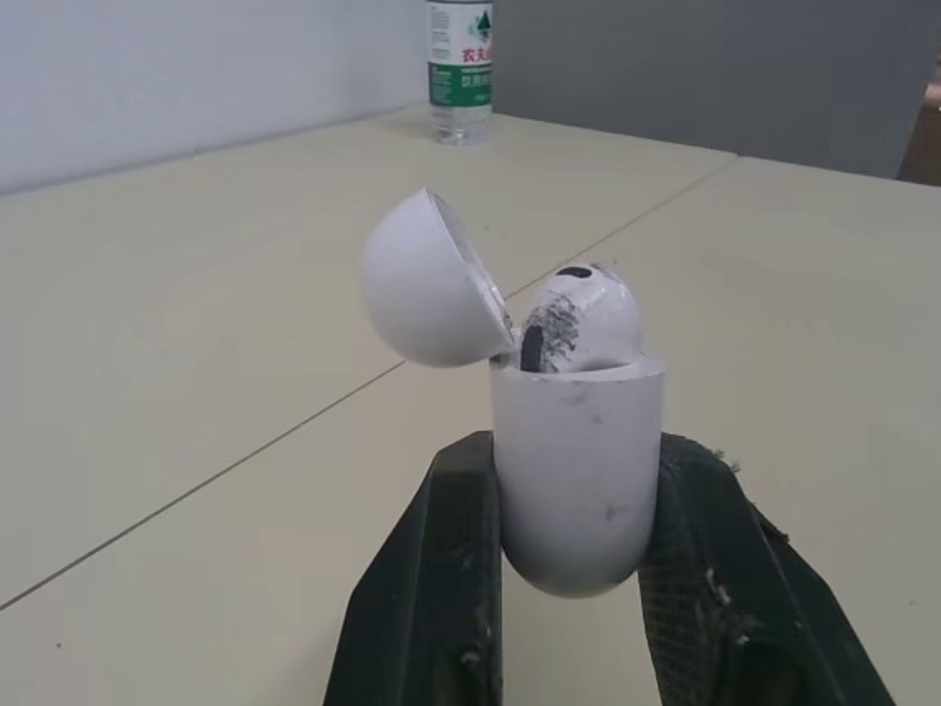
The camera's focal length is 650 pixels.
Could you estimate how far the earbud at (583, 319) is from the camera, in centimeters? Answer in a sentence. Relative to the camera, the earbud at (583, 319) sits at a depth of 7.3 cm.
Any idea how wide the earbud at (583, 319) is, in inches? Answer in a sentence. The real width of the earbud at (583, 319) is roughly 0.5 in.
